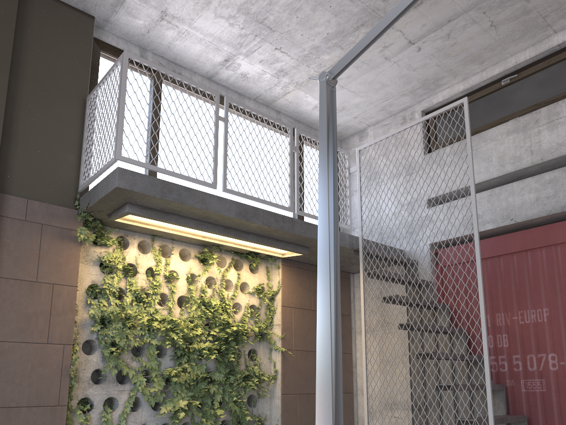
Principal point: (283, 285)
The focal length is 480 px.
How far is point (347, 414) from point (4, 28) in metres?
5.32

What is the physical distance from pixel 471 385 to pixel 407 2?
3690 mm

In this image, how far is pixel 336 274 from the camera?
5.36 feet

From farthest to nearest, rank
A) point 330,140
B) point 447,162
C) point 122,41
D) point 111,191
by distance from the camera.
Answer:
point 447,162 > point 122,41 > point 111,191 > point 330,140

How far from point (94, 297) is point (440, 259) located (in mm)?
3853

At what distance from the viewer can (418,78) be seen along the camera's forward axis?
18.6 feet

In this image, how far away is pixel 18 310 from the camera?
3892 mm

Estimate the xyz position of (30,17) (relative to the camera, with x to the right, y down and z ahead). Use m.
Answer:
(-2.25, -2.38, 4.31)

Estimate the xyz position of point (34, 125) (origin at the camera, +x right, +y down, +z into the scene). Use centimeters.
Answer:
(-215, -139, 420)

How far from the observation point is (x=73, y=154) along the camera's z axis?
4.39 meters

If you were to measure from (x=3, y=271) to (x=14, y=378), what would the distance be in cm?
85

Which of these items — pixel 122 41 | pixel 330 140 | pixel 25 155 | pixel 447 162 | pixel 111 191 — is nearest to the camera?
pixel 330 140

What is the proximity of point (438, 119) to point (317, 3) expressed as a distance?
225 centimetres

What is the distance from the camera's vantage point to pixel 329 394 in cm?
151

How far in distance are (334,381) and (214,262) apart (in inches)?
145

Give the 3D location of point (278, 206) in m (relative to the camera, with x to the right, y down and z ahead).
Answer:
(-0.04, -0.78, 4.74)

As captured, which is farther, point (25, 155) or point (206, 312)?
point (206, 312)

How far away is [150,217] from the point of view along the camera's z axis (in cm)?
413

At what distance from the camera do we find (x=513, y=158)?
5114 mm

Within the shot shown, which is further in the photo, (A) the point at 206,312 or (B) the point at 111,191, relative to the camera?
(A) the point at 206,312

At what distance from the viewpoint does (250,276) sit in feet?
18.5

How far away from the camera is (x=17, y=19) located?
4.24 meters

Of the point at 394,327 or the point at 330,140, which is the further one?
the point at 394,327
